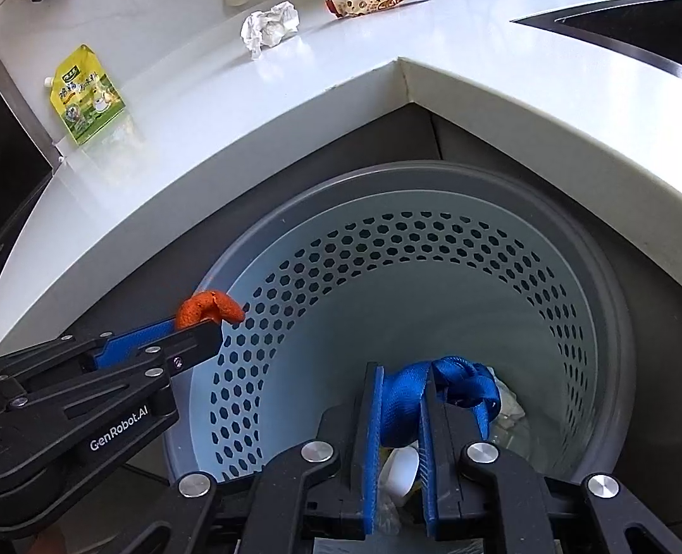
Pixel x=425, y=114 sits 11.0 in from the camera.
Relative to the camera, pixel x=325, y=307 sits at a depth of 13.3 in.
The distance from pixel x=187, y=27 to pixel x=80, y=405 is 30.4 in.
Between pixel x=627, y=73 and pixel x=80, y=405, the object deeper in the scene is pixel x=627, y=73.
